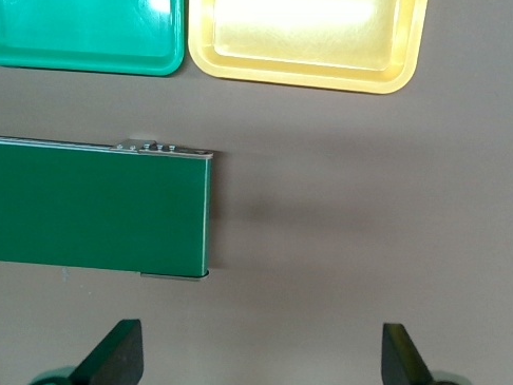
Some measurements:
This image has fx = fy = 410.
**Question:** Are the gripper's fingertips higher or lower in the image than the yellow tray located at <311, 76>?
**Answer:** lower

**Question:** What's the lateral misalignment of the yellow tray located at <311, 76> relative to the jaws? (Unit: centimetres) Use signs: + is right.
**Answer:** 3.6

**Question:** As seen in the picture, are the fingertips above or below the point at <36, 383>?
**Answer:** above

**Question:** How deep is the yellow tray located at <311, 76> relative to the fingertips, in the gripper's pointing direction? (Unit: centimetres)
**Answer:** 33.7

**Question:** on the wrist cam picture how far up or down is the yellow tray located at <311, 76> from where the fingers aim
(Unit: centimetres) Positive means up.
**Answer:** 14.9

